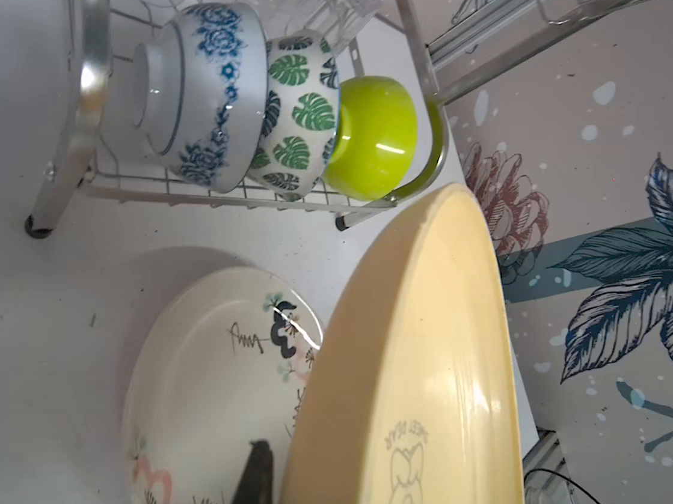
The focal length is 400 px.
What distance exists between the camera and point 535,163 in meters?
0.782

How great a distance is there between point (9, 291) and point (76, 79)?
0.483 feet

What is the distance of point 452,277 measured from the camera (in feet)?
0.576

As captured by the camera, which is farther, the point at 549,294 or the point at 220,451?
the point at 549,294

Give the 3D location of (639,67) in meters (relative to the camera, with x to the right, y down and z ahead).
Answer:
(0.471, -0.273, 0.673)

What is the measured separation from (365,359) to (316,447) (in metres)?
0.017

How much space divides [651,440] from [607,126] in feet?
1.532

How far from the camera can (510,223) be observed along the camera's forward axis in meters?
0.816

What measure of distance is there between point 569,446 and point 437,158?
24.83 inches

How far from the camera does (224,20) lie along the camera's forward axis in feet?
0.720

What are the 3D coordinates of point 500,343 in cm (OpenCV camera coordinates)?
(7.6, 4.0, 20.3)

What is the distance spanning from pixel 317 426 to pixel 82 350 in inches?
9.68

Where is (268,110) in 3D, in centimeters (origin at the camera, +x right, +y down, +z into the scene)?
(-4.5, -8.6, 25.6)

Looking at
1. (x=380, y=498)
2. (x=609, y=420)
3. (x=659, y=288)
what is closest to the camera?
(x=380, y=498)

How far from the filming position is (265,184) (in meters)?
0.298

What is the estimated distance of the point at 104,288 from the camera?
0.274 metres

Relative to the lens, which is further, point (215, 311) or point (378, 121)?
point (378, 121)

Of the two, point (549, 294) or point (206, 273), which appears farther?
point (549, 294)

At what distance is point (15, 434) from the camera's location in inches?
8.73

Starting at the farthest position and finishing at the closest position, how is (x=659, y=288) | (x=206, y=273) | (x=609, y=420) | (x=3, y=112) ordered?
(x=609, y=420) → (x=659, y=288) → (x=206, y=273) → (x=3, y=112)

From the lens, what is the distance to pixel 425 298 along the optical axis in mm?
164

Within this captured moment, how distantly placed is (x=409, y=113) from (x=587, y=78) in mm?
539

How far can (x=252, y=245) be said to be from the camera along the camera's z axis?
15.11 inches
